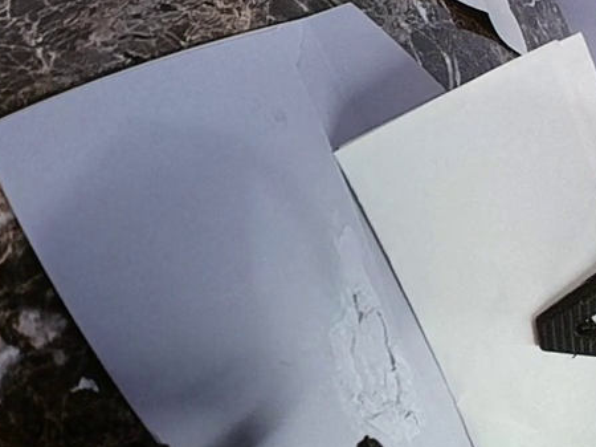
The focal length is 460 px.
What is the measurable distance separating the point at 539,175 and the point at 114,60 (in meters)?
0.13

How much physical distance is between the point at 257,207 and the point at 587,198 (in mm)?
106

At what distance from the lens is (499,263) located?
144 millimetres

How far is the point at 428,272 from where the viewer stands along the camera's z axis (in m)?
0.15

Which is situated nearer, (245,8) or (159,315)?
(159,315)

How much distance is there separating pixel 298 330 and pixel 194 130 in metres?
0.06

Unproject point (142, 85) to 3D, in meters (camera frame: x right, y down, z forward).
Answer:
(-0.038, -0.034, 0.104)

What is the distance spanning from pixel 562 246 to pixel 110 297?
0.454ft

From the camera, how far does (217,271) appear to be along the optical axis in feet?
0.36

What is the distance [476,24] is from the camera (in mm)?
245

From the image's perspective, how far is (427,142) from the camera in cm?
13.5

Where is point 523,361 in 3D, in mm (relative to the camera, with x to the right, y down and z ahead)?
(88, 53, 157)

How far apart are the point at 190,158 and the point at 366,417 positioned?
0.311 feet

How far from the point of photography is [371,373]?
13.8 centimetres

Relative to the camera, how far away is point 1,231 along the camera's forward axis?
7.9 cm

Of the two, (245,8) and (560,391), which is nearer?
(245,8)

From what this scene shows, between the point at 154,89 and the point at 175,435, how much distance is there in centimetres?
8.4

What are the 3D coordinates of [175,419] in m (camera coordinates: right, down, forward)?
(-0.028, 0.046, 0.096)

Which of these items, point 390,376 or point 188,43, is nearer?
point 188,43

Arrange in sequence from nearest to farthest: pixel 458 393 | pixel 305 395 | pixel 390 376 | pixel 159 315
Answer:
pixel 159 315, pixel 305 395, pixel 390 376, pixel 458 393

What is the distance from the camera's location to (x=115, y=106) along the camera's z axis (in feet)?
0.33

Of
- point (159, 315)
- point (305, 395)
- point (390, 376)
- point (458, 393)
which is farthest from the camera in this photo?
point (458, 393)

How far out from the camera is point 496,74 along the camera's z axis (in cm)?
12.2
